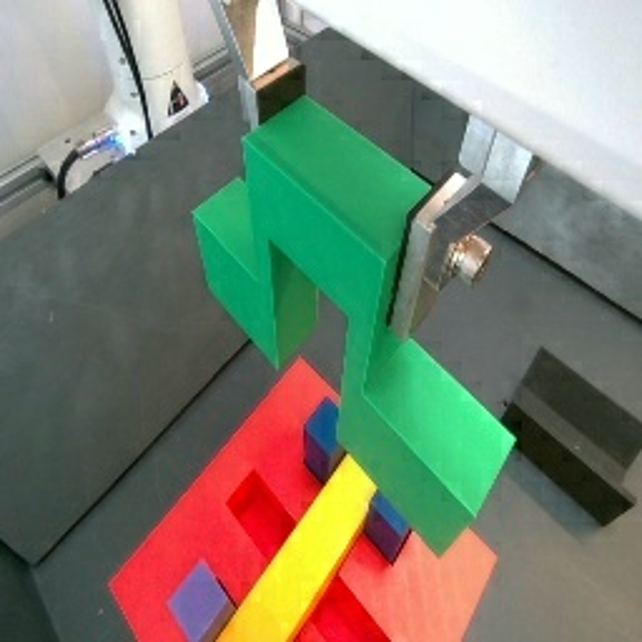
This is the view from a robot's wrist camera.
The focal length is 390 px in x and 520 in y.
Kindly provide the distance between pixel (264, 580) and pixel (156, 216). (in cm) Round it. Estimated: 30cm.
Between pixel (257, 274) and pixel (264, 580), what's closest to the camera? I'd say pixel (257, 274).
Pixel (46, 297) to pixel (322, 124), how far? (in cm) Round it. Somewhere around 34cm.
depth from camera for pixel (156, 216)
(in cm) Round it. Its depth is about 43cm.
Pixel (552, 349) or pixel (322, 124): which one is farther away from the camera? Pixel (552, 349) sits farther back.
